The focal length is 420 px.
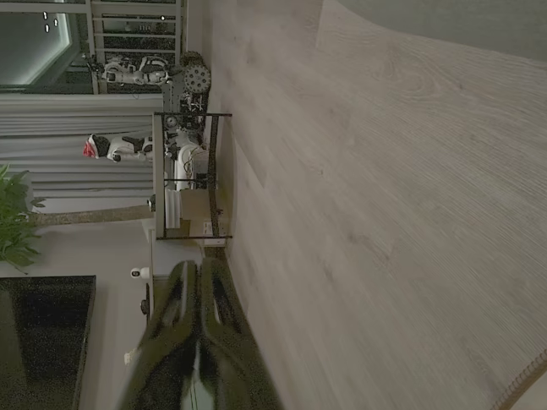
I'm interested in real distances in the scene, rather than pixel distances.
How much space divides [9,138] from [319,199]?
354.0 centimetres

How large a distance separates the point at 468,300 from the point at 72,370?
2032 mm

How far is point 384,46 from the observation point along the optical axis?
0.940 m

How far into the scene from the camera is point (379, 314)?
0.997 m

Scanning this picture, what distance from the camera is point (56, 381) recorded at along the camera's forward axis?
2.004 m

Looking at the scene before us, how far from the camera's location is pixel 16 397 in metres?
1.893

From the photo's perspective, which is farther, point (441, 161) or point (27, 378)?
point (27, 378)

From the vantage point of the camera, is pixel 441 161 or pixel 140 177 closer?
pixel 441 161

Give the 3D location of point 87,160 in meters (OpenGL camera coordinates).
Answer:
(-1.760, 0.427, -3.811)

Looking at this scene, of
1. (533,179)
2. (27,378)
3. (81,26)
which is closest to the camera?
(533,179)

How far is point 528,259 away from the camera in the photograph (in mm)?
626

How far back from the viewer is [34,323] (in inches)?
91.56

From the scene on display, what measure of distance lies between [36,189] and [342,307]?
362.4 cm

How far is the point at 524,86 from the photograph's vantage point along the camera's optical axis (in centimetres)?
62.1

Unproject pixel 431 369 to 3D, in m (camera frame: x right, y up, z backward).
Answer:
(0.282, -0.300, -0.831)

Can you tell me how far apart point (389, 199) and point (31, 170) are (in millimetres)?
3781

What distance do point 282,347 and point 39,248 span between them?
223.9cm

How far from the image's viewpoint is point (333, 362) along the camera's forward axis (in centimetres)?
125.3

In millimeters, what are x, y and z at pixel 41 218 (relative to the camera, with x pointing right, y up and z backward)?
(-1713, -104, -2905)

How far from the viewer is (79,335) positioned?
228.7cm

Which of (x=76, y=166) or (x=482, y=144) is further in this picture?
(x=76, y=166)

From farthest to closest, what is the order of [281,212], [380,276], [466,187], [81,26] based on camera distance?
[81,26] → [281,212] → [380,276] → [466,187]

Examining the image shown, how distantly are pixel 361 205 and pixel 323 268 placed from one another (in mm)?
312
